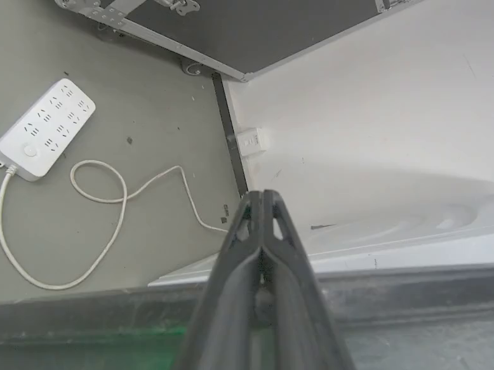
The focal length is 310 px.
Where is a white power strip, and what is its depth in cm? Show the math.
Position in the image: (29, 147)
Endpoints: (23, 114), (62, 152)
Size in the image = √((62 - 23)² + (152 - 114)²) = 54 px
True size ≈ 10.2 cm
Distance = focal length · true size / size in the image = 310 · 10.2 / 54 = 58.6 cm
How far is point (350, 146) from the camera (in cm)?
111.6
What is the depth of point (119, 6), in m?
0.727
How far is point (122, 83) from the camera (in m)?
0.867
